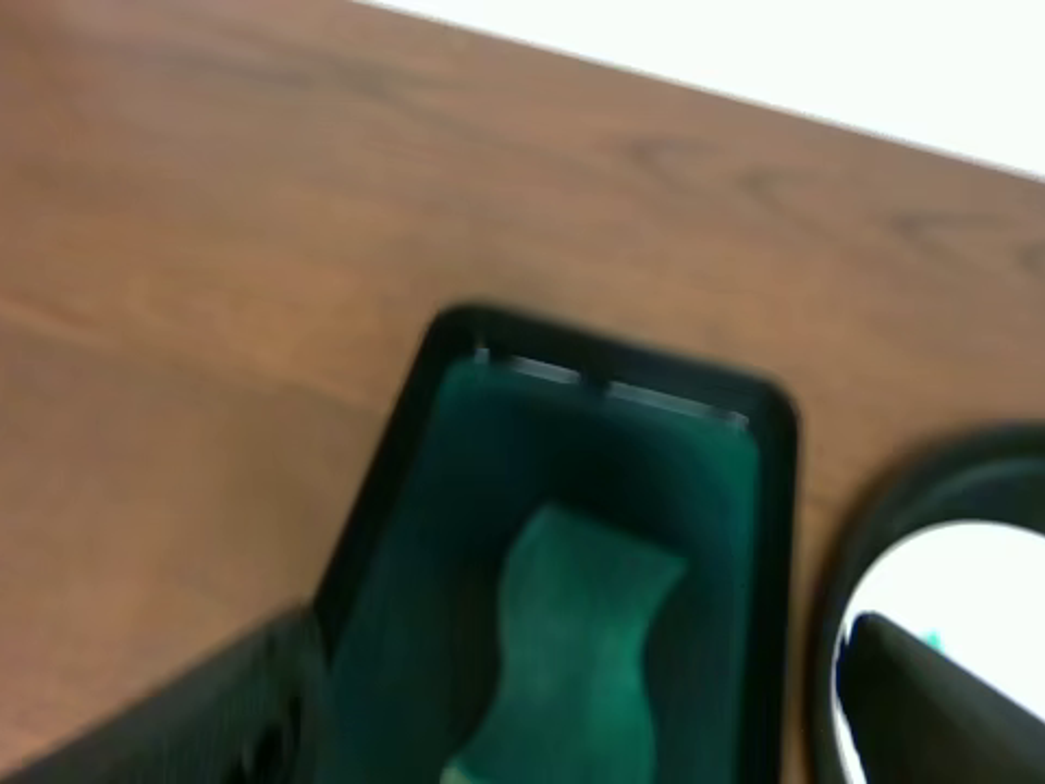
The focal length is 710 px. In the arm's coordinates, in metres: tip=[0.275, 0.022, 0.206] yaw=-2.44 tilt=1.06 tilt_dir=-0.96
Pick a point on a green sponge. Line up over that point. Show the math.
Green sponge: pixel (567, 732)
Spot straight below the gripper: below the picture
Error right in the picture ≈ 0.028 m
Error up in the picture ≈ 0.019 m
Picture right, in the arm's axes = (cos(yaw), sin(yaw)) = (cos(-2.44), sin(-2.44)) = (-0.764, -0.645)
Picture up, in the arm's axes = (-sin(yaw), cos(yaw)) = (0.645, -0.764)
Move = error right × picture right + error up × picture up = 0.028 × (-0.764, -0.645) + 0.019 × (0.645, -0.764) = (-0.009, -0.033) m
Goal = tip + move = (0.275, 0.022) + (-0.009, -0.033) = (0.266, -0.011) m
Distance to move = √((-0.009)² + (-0.033)²) = 0.034 m
Lined up already (within 0.02 m)? 0.034 ≥ 0.02, so no
